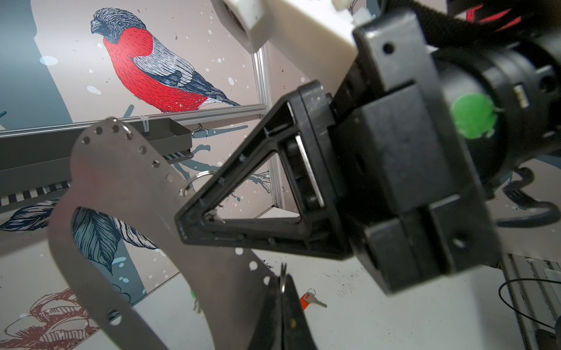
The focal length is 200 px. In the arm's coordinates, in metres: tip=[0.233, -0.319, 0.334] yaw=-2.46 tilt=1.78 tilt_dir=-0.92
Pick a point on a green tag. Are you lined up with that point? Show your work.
Green tag: at (472, 110)
Where the gripper would land if it went straight down: (277, 284)
Gap right in the image ≈ 0.076 m
Gap up in the image ≈ -0.010 m (as if seen from straight overhead; perspective puts the point's pixel above the landing spot)
Image right, in the arm's axes = (cos(yaw), sin(yaw)) = (cos(-2.46), sin(-2.46)) = (-0.777, -0.630)
Image up, in the arm's axes = (-sin(yaw), cos(yaw)) = (0.630, -0.777)
Move = gap right · image right + gap up · image up = 0.076 · (-0.777, -0.630) + (-0.010) · (0.630, -0.777) = (-0.065, -0.040) m
New position = tip + move = (0.233, -0.319) + (-0.065, -0.040) = (0.168, -0.359) m
Distance to move = √((-0.065)² + (-0.040)²) = 0.076 m
Lined up (within 0.02 m)? 0.076 ≥ 0.02, so no
